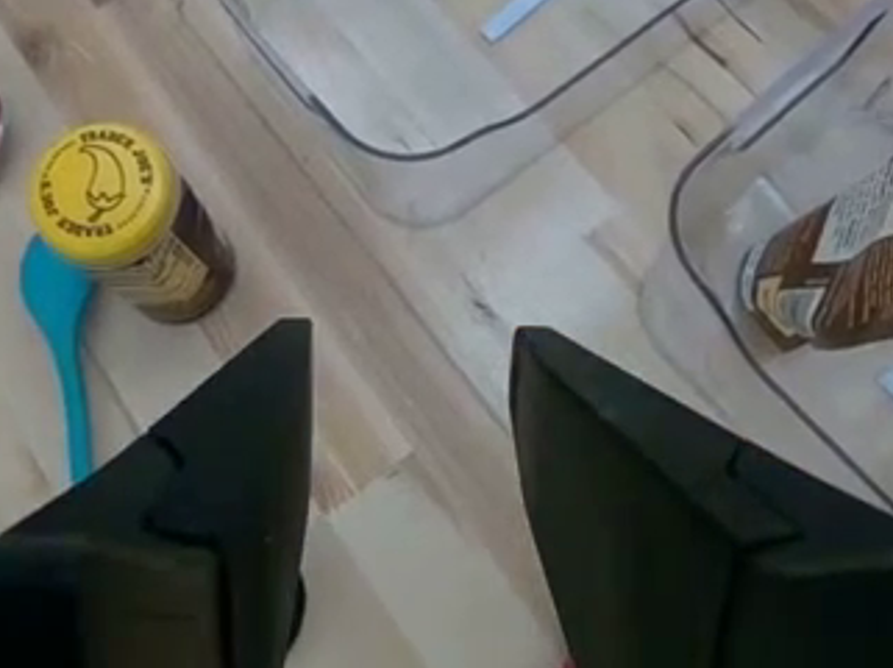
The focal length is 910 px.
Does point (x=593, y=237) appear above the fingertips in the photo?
yes

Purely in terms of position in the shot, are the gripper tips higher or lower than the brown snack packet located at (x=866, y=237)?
lower

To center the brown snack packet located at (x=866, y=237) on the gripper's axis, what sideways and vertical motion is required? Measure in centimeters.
right: 16.2 and down: 5.5

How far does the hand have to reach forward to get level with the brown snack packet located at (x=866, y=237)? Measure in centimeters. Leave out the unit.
17.4

